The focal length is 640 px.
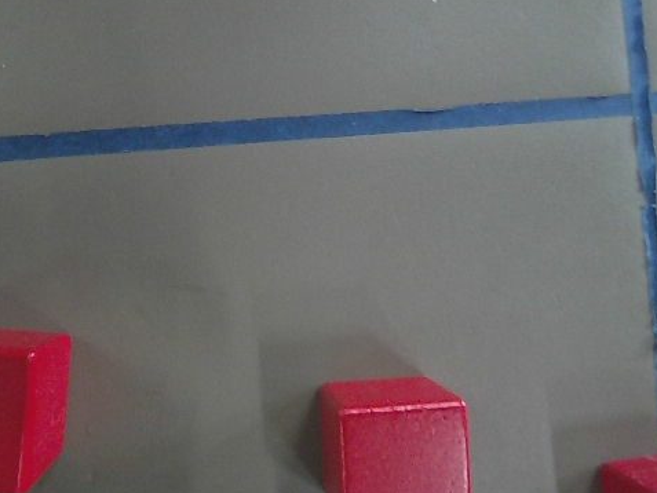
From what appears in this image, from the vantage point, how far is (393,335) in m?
0.283

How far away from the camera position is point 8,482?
20.9cm

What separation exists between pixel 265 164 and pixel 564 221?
0.139 metres

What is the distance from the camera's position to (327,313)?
0.279m

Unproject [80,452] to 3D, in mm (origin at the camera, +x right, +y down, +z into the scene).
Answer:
(-103, 86, 262)

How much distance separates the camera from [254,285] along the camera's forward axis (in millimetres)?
275

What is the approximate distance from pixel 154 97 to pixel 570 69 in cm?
18.6

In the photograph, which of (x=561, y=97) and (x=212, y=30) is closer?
(x=212, y=30)

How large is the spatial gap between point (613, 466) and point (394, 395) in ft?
0.402

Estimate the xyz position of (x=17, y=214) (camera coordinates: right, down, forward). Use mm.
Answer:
(-127, -13, 261)

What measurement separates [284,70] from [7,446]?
0.181 m

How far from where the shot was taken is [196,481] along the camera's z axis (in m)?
0.269

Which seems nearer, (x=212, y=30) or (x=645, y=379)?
(x=212, y=30)

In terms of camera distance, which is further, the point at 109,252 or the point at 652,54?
the point at 652,54

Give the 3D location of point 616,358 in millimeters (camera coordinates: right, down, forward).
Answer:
(135, 53, 298)

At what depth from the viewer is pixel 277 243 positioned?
0.277m

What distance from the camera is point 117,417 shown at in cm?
26.5

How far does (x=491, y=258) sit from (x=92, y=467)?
19.5cm

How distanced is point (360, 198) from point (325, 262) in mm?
32

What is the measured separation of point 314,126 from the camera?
0.280 meters

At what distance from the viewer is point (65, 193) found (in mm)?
264
